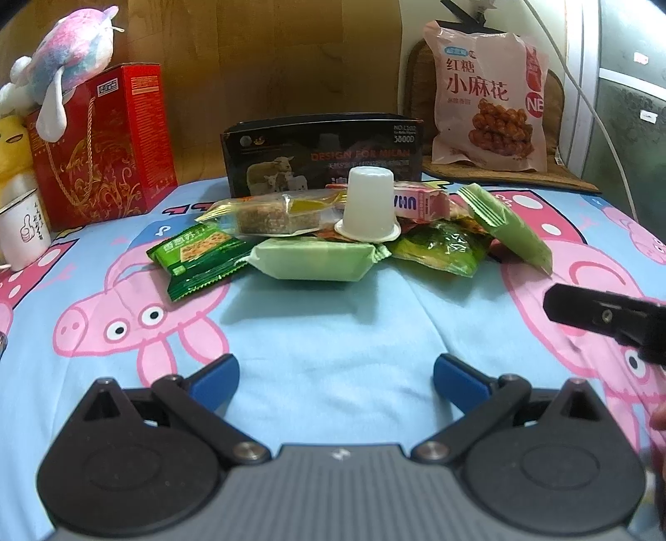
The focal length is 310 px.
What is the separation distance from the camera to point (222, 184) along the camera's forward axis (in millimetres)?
384

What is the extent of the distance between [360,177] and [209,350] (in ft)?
0.465

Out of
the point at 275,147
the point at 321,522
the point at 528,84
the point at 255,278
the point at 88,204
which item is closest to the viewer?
the point at 321,522

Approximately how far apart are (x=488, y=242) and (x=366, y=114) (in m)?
0.263

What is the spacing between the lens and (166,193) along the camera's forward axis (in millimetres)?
371

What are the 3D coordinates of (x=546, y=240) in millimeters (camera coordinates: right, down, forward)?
(197, -43, 247)

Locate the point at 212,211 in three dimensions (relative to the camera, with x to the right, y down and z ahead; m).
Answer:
(-0.101, -0.059, 0.226)

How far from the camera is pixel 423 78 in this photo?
0.399m

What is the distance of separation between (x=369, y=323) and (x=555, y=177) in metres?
0.449

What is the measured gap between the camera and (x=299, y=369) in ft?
0.488

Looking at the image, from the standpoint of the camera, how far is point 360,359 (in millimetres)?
154

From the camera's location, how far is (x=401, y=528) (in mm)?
39

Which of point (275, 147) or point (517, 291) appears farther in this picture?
point (275, 147)

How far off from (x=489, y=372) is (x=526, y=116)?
422mm

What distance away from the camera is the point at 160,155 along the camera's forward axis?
34.4 centimetres

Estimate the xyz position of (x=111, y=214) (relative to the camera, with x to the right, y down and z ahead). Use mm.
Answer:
(-305, -95, 322)

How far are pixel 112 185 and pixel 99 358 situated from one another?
0.269 m

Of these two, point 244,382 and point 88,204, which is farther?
point 88,204

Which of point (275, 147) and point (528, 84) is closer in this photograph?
point (275, 147)

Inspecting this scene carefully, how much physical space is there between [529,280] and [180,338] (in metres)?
0.239

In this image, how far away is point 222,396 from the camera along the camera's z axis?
118 mm

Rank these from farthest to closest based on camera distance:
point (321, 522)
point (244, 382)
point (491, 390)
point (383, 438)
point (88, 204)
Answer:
1. point (88, 204)
2. point (244, 382)
3. point (383, 438)
4. point (491, 390)
5. point (321, 522)

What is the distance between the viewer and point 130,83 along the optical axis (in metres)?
0.240
